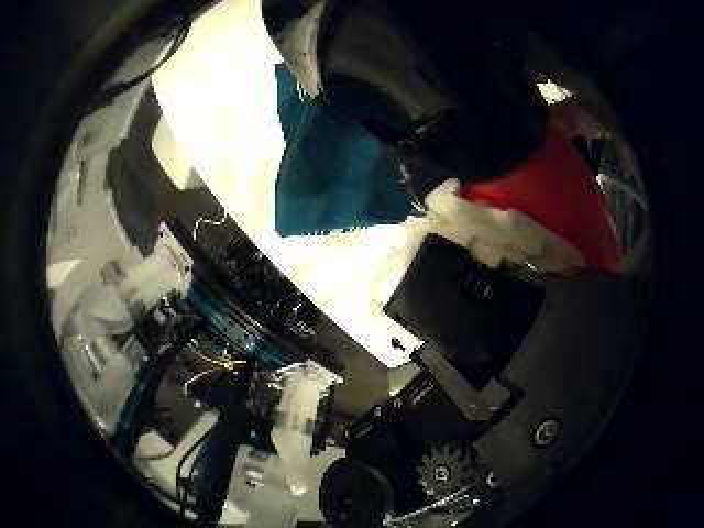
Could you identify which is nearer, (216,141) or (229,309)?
(216,141)

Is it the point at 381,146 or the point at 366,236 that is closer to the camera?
the point at 381,146

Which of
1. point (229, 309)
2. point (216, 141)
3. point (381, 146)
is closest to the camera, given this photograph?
point (381, 146)

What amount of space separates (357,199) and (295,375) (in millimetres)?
465

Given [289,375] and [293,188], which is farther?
[289,375]

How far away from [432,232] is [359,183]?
0.169 m

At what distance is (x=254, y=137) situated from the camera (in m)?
0.231

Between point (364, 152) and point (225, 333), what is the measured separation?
527 millimetres

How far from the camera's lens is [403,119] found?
0.158 m

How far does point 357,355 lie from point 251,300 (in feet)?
4.470

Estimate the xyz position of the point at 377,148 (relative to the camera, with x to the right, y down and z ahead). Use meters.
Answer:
(0.027, -0.117, 0.155)

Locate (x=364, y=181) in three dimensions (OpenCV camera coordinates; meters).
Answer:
(0.014, -0.083, 0.167)

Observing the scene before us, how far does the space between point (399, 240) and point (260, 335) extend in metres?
0.375

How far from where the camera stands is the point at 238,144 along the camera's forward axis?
238mm

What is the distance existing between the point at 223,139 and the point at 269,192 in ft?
0.530

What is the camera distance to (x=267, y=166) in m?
0.258

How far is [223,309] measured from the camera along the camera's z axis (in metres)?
0.336

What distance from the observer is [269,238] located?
0.310 m

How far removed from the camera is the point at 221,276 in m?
0.317

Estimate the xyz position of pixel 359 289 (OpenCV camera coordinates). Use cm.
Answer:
(1.7, 5.8, 33.5)

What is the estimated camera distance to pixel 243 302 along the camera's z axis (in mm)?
331

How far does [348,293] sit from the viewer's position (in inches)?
13.46

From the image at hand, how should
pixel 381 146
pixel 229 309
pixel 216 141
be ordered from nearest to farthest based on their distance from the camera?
pixel 381 146 → pixel 216 141 → pixel 229 309
